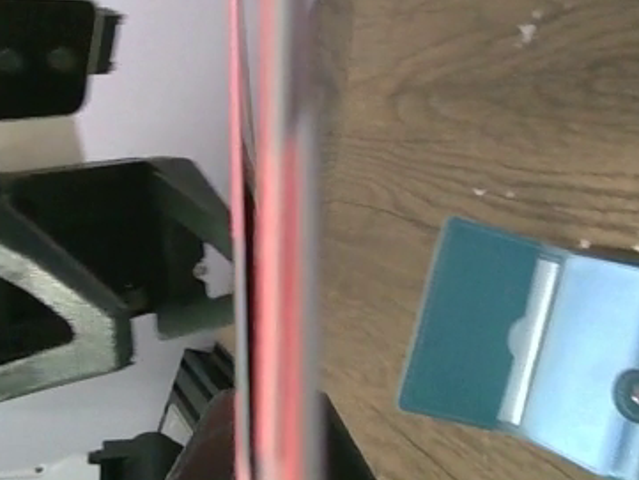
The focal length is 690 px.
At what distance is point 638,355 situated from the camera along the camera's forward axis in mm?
329

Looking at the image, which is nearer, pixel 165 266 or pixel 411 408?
pixel 165 266

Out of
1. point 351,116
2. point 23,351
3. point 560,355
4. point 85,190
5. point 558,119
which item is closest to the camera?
point 23,351

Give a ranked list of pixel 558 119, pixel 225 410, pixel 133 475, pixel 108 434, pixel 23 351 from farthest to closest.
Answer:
pixel 108 434 > pixel 133 475 > pixel 558 119 > pixel 23 351 > pixel 225 410

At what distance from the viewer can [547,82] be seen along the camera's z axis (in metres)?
0.44

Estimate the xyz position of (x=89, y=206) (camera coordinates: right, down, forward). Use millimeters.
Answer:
(-80, -12, 233)

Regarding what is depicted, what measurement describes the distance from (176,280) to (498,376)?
8.15 inches

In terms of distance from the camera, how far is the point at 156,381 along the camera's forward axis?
837 mm

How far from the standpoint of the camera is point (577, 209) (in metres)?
0.40

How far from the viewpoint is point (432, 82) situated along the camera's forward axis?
545 mm

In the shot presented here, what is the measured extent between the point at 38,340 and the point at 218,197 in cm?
7.2

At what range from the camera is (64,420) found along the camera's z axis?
2.613 feet

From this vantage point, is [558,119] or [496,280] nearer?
[496,280]

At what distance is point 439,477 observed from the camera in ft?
1.44

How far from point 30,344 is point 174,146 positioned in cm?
60.8

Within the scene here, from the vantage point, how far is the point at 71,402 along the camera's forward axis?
0.80m

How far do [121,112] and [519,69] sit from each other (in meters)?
0.46

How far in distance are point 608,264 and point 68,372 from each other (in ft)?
0.90

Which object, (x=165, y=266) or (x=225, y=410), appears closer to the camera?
(x=225, y=410)

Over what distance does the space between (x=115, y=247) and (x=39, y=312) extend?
4.7cm

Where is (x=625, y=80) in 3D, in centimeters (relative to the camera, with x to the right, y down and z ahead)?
(16.9, -8.9, 39.0)

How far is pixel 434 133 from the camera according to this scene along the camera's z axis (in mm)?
529

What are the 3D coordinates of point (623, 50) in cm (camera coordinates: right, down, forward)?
(17.2, -10.8, 39.6)
